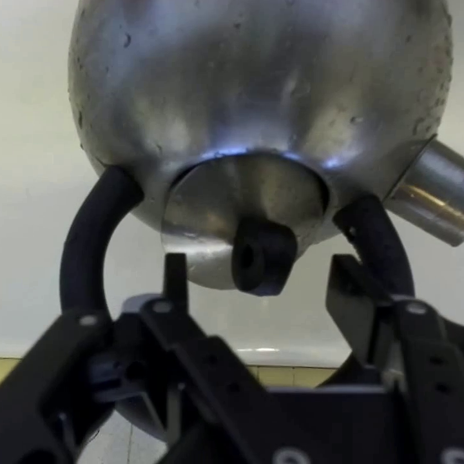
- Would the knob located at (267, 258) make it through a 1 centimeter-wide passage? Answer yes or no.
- No.
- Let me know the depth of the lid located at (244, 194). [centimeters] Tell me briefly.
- The depth of the lid located at (244, 194) is 15.2 centimeters.
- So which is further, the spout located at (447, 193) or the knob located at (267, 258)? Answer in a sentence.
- For the spout located at (447, 193) versus the knob located at (267, 258), the deeper object is the spout.
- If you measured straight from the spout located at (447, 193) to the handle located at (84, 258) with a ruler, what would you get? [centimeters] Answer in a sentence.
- distance from the spout located at (447, 193) to the handle located at (84, 258) is roughly 13.8 centimeters
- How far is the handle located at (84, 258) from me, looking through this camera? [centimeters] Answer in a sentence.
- The camera sees the handle located at (84, 258) at a depth of 15.2 centimeters.
